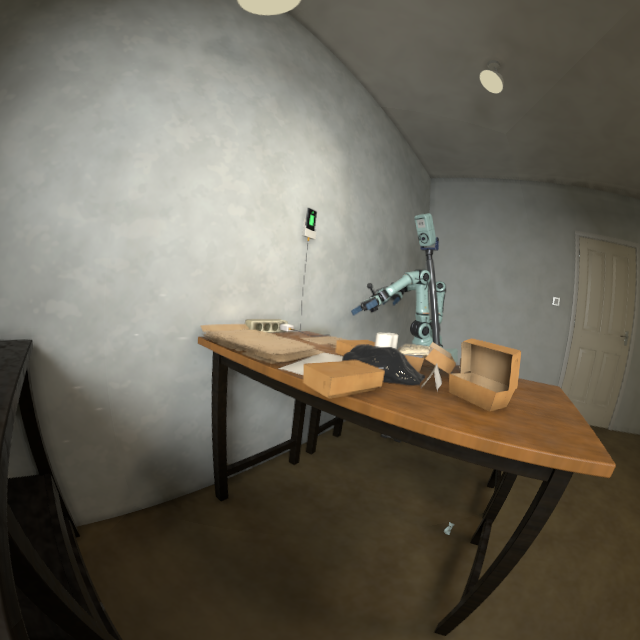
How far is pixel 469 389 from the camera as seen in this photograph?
564 millimetres

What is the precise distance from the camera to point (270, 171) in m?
1.103

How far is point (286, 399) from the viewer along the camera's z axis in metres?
1.446

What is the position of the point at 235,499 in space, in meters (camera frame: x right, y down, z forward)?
(-0.384, 0.816, 1.027)

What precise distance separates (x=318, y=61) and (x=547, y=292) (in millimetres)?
2926

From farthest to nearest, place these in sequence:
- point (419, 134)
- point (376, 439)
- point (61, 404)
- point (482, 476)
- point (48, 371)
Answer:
1. point (419, 134)
2. point (376, 439)
3. point (482, 476)
4. point (61, 404)
5. point (48, 371)

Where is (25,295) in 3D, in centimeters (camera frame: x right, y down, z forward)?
(-83.0, -6.9, 45.2)

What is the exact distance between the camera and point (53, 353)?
0.543 m

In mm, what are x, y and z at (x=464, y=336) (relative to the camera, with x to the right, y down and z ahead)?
(1620, 185, 2794)

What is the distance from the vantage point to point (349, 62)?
129.7 centimetres

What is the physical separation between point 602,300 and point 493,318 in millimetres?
1355

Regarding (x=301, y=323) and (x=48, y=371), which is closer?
(x=48, y=371)

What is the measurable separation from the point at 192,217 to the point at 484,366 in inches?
40.87

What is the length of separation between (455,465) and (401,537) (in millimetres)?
772

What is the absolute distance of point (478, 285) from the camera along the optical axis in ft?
8.823

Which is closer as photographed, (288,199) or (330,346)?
(330,346)

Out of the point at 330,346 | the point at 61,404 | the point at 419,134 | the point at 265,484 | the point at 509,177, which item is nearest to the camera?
the point at 61,404

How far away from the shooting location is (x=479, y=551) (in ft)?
1.959

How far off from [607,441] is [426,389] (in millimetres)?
2801

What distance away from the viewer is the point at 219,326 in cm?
100.7

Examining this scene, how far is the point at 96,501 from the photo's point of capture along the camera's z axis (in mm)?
631

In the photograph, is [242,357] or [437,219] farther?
[437,219]

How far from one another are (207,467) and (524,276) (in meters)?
3.212
